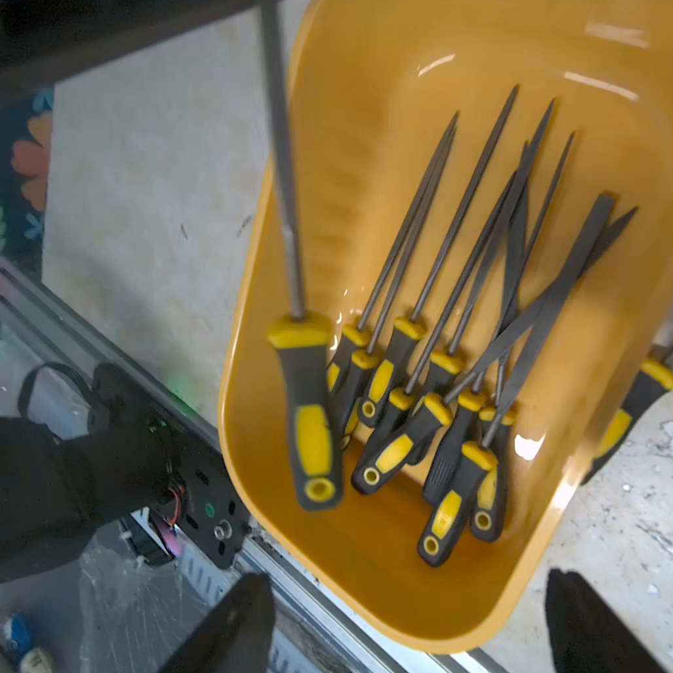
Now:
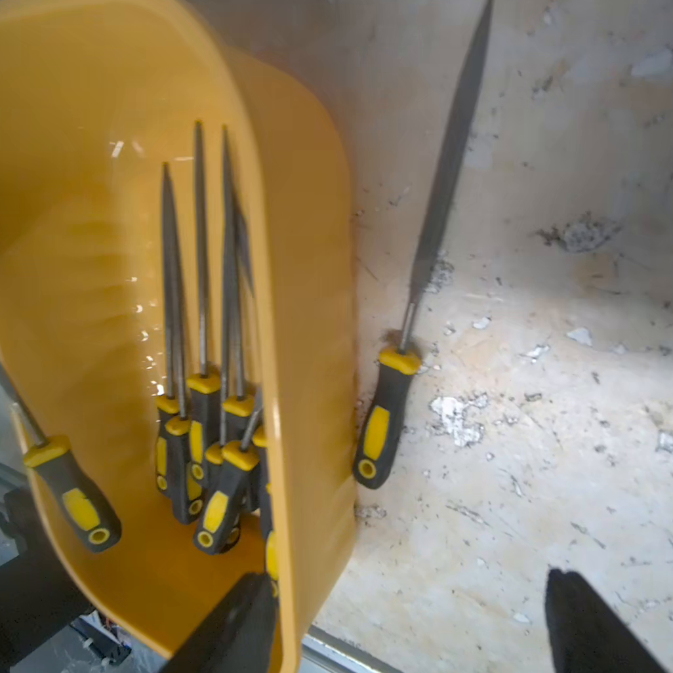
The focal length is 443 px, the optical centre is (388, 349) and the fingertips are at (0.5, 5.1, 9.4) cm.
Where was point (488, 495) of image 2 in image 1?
out of view
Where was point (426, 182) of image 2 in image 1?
out of view
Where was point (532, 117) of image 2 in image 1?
out of view
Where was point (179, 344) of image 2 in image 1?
[395, 283]
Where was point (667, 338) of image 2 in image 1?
out of view
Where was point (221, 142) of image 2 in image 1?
[543, 112]
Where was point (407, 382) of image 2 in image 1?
[657, 397]
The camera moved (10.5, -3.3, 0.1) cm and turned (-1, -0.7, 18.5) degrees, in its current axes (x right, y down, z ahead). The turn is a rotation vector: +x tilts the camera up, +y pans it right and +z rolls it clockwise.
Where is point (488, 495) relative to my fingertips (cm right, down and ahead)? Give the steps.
In image 1: out of view, so can't triangulate
Depth by eye ≈ 18.3 cm
Right of the camera ≈ 4.1 cm
Down from the camera ≈ 5.6 cm
From the fingertips = (right, down, depth) - fingertips = (4.1, 5.6, 18.3) - (0.5, 5.1, 9.4) = (3.6, 0.5, 8.9) cm
If I closed now, would that point be between the fingertips? no
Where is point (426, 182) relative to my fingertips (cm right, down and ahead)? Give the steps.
In image 1: out of view, so can't triangulate
Depth by eye ≈ 16.0 cm
Right of the camera ≈ 1.4 cm
Down from the camera ≈ -5.6 cm
From the fingertips = (right, down, depth) - fingertips = (1.4, -5.6, 16.0) - (0.5, 5.1, 9.4) = (0.9, -10.7, 6.6) cm
If I closed now, would that point be between the fingertips? no
